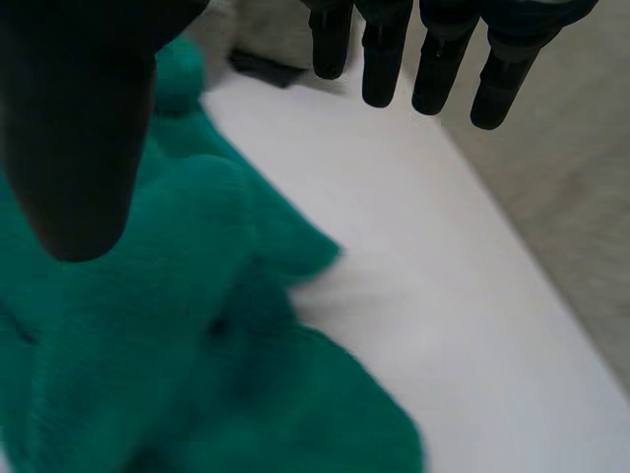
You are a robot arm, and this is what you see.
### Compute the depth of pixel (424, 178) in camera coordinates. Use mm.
576

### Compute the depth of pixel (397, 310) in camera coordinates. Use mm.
413

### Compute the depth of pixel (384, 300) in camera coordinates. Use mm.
413

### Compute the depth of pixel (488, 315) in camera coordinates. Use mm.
473

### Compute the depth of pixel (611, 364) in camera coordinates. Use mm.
541

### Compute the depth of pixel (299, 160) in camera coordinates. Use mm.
473

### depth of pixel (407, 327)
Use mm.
407

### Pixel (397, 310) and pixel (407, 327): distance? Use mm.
20

